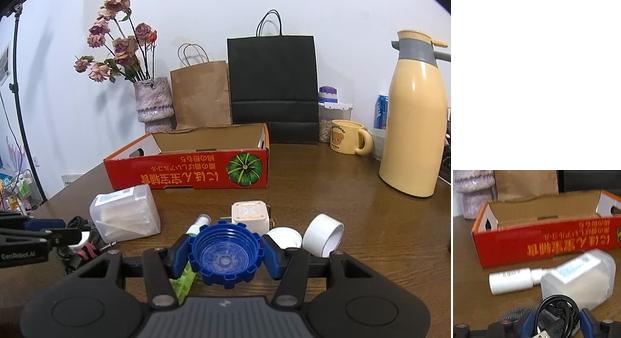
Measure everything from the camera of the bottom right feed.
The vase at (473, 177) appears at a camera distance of 562 millimeters.
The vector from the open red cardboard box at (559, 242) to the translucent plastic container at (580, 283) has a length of 152 millimeters.
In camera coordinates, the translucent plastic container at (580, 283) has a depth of 209 millimeters.
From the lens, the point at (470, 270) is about 357 millimeters away.
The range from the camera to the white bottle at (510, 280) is 280 millimeters.
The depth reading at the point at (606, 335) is 94 millimeters.
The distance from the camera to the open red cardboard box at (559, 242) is 352 millimeters.
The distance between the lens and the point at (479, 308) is 267 millimeters.
